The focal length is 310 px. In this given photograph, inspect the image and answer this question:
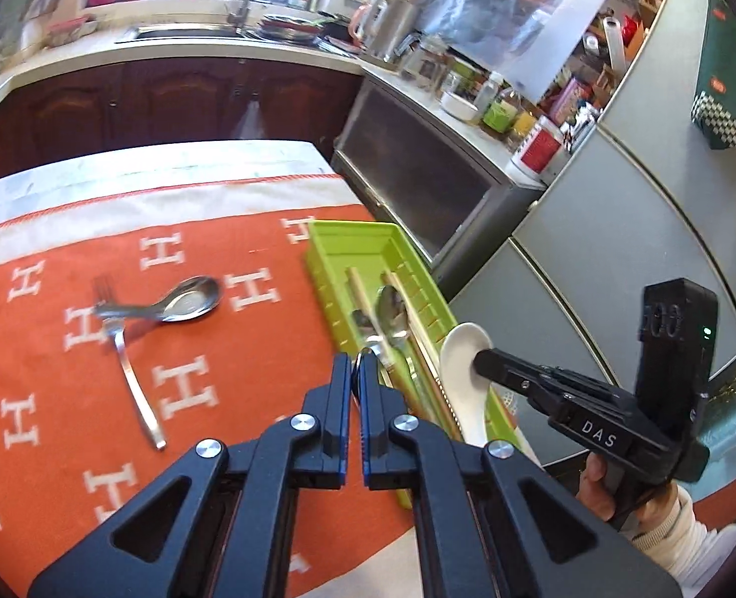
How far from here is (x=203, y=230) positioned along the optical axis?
0.303 m

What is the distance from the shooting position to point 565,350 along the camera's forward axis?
57.8 cm

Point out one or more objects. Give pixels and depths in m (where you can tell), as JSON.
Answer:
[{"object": "fork", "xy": [132, 379], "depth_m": 0.186}, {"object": "cluttered counter", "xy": [489, 104], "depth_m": 0.736}, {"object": "grey refrigerator", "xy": [614, 244], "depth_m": 0.453}, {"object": "small metal spoon", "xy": [356, 377]}, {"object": "orange cloth", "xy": [245, 344], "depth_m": 0.253}, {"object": "steel soup spoon", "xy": [190, 304], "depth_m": 0.245}]

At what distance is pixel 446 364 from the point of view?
0.177 meters

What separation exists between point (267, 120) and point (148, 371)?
34.54 inches

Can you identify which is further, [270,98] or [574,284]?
[270,98]

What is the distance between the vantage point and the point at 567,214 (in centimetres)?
52.1

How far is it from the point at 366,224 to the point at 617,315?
0.542 m

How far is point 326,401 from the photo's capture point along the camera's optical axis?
0.095 meters

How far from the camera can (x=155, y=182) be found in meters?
0.313

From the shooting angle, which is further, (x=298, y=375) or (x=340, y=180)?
(x=340, y=180)

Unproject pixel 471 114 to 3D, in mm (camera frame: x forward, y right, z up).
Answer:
(725, 301, 517)

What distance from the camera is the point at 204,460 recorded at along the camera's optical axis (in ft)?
0.206

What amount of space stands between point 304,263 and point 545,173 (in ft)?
2.248

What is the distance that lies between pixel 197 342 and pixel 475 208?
0.646 meters

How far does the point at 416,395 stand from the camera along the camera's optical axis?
0.922 feet

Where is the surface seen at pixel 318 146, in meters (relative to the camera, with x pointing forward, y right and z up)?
(1.020, -0.179, 0.558)

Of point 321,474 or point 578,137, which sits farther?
point 578,137
